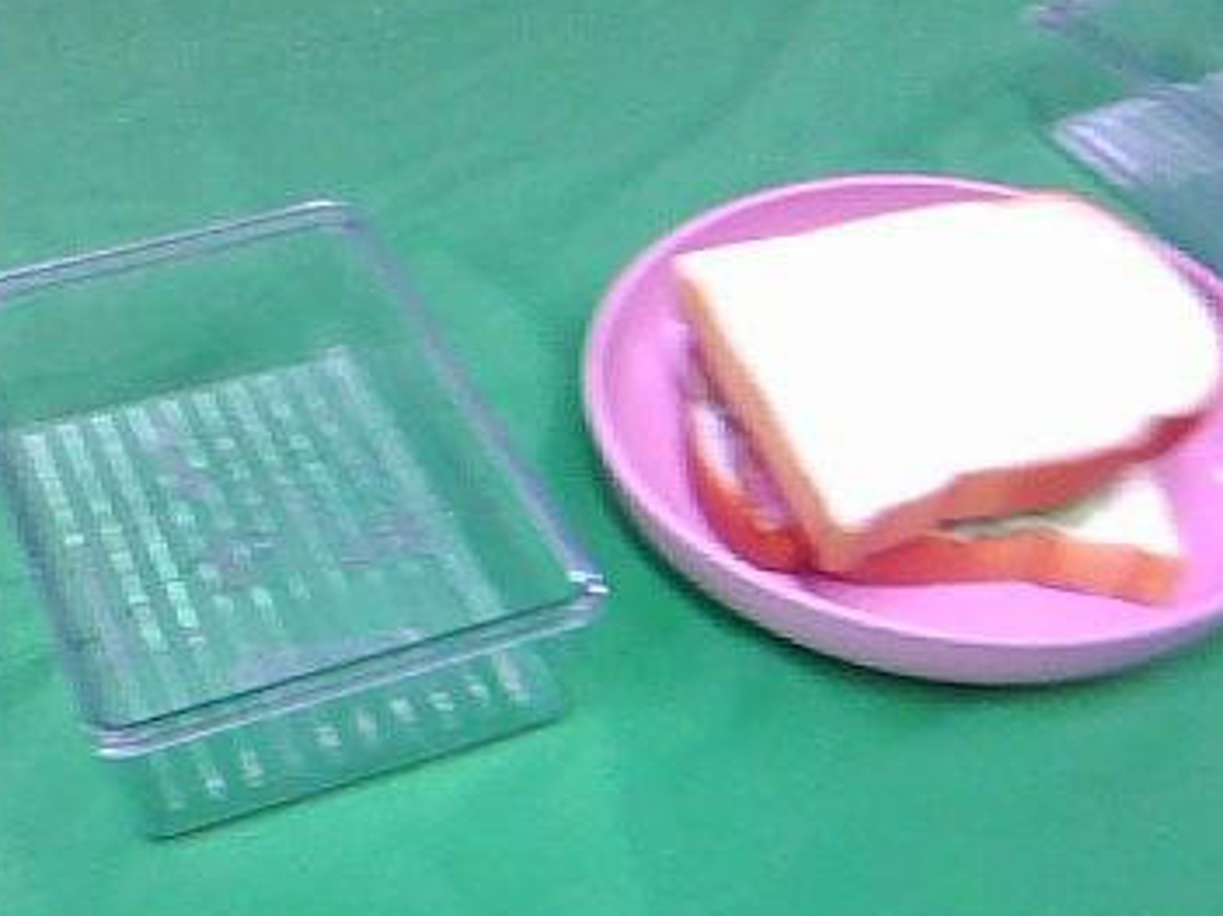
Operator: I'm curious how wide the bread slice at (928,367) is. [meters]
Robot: 0.142
